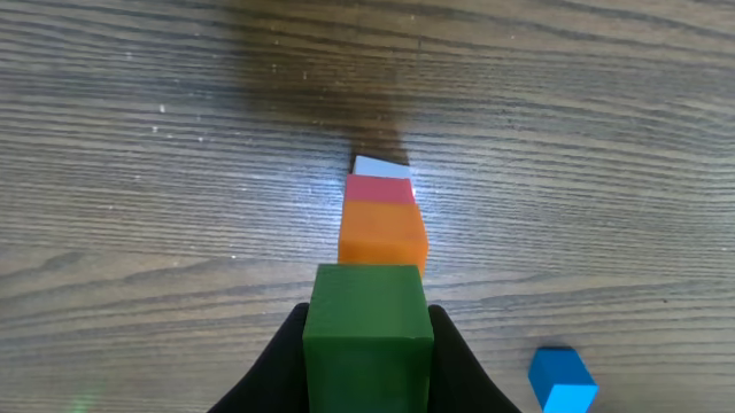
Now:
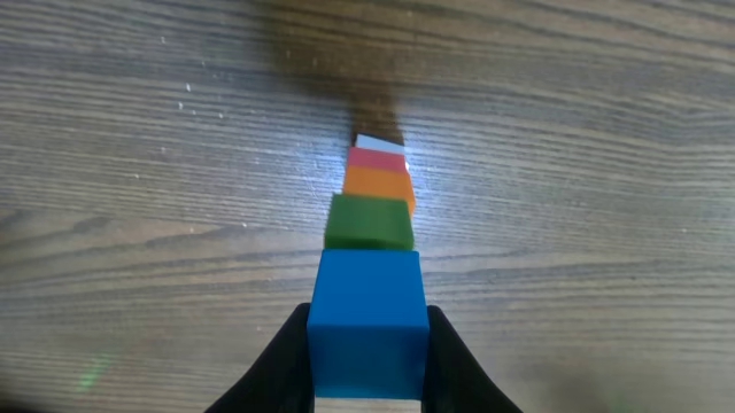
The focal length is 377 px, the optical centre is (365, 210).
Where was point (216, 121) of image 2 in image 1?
[195, 144]
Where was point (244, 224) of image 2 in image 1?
[232, 255]
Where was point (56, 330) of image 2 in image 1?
[33, 373]
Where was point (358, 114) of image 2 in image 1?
[357, 132]
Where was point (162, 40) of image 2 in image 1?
[128, 56]
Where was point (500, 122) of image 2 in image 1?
[517, 137]
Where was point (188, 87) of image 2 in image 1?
[162, 109]
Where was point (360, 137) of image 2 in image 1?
[359, 158]
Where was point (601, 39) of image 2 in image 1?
[633, 40]
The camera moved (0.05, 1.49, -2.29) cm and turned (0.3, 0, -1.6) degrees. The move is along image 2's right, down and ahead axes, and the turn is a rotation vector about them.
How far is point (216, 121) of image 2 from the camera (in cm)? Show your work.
Same point in image 1: (195, 144)
Lens distortion: small
Corrected for the turn = (195, 144) rotated by (-0.3, 0, 1.6) degrees = (197, 141)
Parallax in y = 141 - 121 = 20 px
Pixels from centre = 141 - 210 = -69 px
Depth = (focal length * move down - pixels from centre * move ahead) / parallax = (377 * 1.49 - (-69) * (-2.29)) / 20 = (561.73 - 158.01) / 20 = 403.72 / 20 = 20.2 cm
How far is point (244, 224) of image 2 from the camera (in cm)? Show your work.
Same point in image 1: (232, 255)
Lens distortion: small
Corrected for the turn = (232, 255) rotated by (-0.3, 0, 1.6) degrees = (231, 253)
Parallax in y = 253 - 224 = 29 px
Pixels from centre = 253 - 210 = 43 px
Depth = (focal length * move down - pixels from centre * move ahead) / parallax = (377 * 1.49 - 43 * (-2.29)) / 29 = (561.73 - (-98.47)) / 29 = 660.2 / 29 = 22.8 cm
